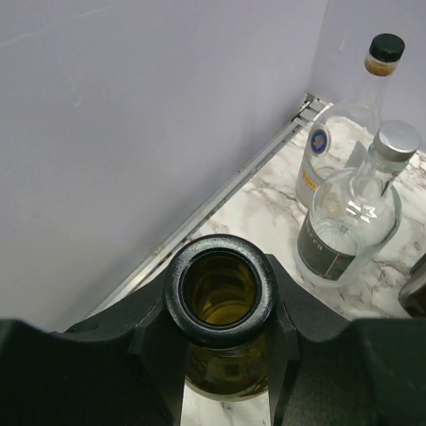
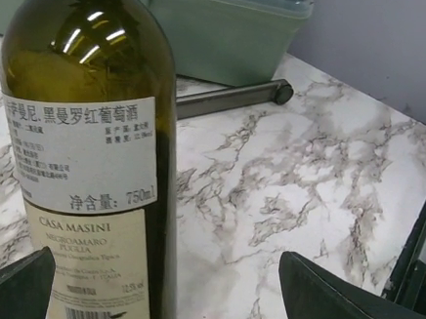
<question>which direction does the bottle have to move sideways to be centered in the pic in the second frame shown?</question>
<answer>Right</answer>
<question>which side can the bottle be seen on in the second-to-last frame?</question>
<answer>Right</answer>
